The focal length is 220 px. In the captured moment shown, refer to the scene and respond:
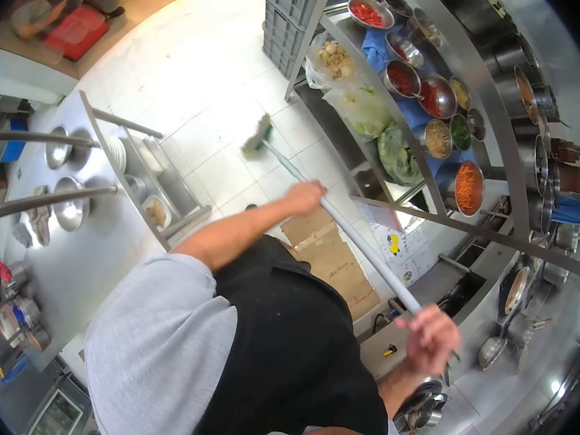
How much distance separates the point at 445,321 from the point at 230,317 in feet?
0.955

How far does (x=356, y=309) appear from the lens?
1.697 m

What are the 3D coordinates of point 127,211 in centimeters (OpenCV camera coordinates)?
(-45.6, -1.7, 50.7)

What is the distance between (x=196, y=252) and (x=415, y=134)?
631 millimetres

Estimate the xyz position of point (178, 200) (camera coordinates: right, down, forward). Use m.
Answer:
(-0.643, -0.097, 1.178)

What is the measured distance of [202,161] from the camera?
1.379 meters

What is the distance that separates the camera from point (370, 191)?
52.21 inches

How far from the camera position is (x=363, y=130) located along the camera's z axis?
2.740 ft

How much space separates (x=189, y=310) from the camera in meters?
0.193

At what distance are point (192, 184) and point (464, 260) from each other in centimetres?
217.4

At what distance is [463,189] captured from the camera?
0.576 m

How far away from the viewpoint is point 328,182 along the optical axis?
4.508 ft

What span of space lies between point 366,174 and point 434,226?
2.966 ft

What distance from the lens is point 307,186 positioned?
57.9 centimetres

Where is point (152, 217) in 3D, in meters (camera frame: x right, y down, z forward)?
(-0.588, -0.003, 0.830)

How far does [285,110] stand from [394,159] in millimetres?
899

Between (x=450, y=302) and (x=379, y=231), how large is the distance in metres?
0.916

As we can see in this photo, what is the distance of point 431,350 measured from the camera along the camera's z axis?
229 mm
